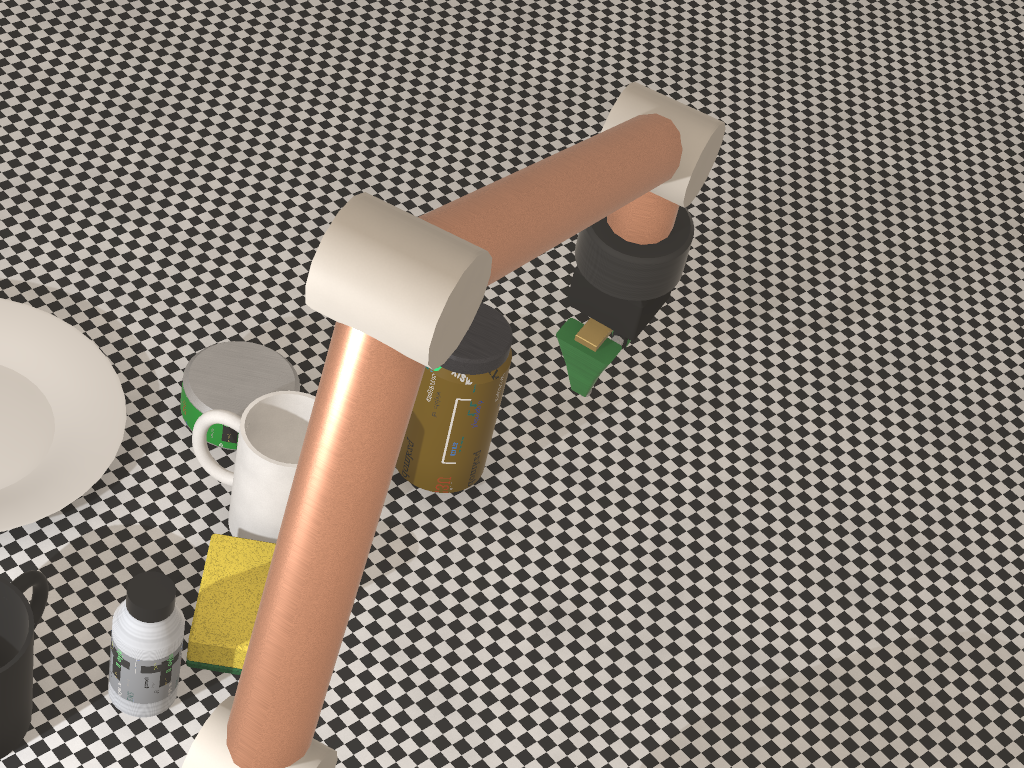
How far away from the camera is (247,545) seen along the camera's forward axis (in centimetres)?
139.4

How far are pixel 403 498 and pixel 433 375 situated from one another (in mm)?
119

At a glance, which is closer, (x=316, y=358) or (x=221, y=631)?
(x=221, y=631)

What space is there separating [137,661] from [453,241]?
47.8 centimetres

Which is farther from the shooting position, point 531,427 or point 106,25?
point 106,25

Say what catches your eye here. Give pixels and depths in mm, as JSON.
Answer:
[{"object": "bottle", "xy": [146, 647], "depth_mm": 1269}, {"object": "mug", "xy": [21, 666], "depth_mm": 1234}]

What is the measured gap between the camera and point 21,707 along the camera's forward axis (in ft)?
4.150

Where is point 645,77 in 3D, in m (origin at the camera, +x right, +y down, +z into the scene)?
(0.123, -0.283, 1.901)

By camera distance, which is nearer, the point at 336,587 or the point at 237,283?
the point at 336,587

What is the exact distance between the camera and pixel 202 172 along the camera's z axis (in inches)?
66.86

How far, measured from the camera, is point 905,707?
4.714ft

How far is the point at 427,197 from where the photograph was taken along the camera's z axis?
1.727 meters

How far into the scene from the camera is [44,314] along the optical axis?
59.98 inches

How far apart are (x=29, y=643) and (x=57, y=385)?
0.306m

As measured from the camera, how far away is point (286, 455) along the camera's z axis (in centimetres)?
145.0

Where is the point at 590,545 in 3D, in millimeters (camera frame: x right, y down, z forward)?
(57, 117, 1489)

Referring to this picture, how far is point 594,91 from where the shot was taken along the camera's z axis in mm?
1872

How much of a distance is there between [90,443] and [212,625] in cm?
19.0
